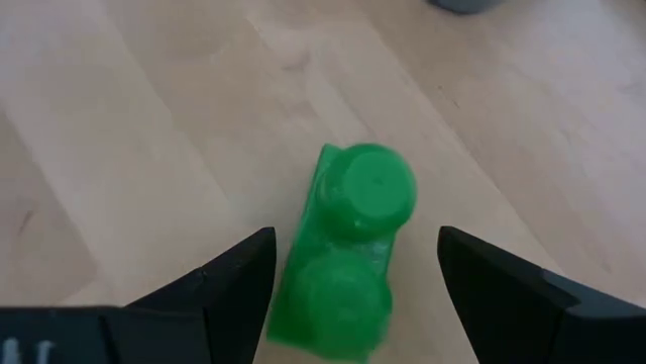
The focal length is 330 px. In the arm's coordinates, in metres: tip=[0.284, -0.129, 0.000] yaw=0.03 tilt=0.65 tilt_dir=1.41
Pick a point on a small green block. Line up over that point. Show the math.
Small green block: at (352, 256)
Going straight down, the gripper lands at: (356, 240)
Error right in the picture ≈ -0.006 m
Error up in the picture ≈ -0.007 m
Picture right, in the arm's axes = (cos(yaw), sin(yaw)) = (cos(0.03), sin(0.03)) = (1.000, 0.030)
Picture up, in the arm's axes = (-sin(yaw), cos(yaw)) = (-0.030, 1.000)
Move = error right * picture right + error up * picture up = -0.006 * (1.000, 0.030) + (-0.007) * (-0.030, 1.000) = (-0.006, -0.007) m
New position = tip + move = (0.284, -0.129) + (-0.006, -0.007) = (0.278, -0.136) m
Length of the move = sqrt((-0.006)^2 + (-0.007)^2) = 0.009 m
Lined up before moving (within 0.02 m)? 0.009 < 0.02, so yes
